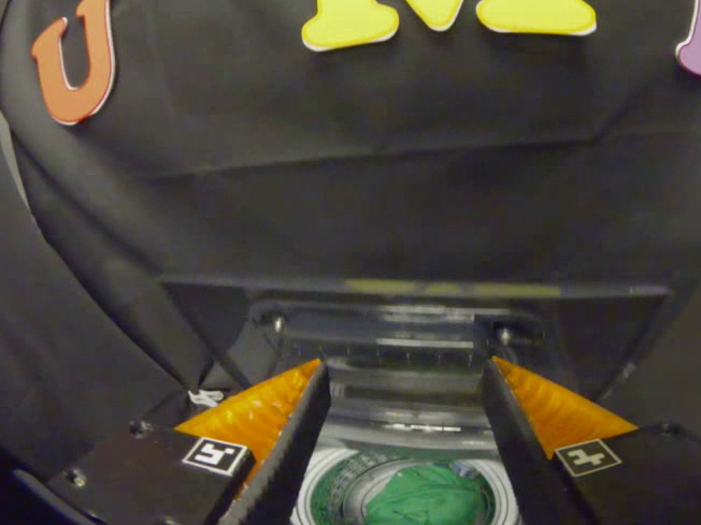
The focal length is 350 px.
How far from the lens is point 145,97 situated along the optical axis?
16.11 inches

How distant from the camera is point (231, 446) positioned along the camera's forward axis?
82 millimetres

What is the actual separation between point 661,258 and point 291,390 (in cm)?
71.1

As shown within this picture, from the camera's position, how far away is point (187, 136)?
18.04 inches

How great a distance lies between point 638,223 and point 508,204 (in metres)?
0.26

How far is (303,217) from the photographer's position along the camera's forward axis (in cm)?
53.9

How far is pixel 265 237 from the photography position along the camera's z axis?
0.59 m

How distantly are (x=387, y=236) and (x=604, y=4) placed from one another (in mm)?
515

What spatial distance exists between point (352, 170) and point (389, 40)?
209 mm

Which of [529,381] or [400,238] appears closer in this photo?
[529,381]

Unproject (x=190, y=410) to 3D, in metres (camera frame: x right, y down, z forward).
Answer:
(-0.596, 0.613, 1.032)

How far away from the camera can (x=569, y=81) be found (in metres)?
0.31

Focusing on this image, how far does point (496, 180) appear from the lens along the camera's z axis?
0.44 meters

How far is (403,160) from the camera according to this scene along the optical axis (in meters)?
0.44

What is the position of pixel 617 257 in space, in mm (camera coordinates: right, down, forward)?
(479, 1, 493)

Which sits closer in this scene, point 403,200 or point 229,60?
point 229,60

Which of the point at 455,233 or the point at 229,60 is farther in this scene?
the point at 455,233
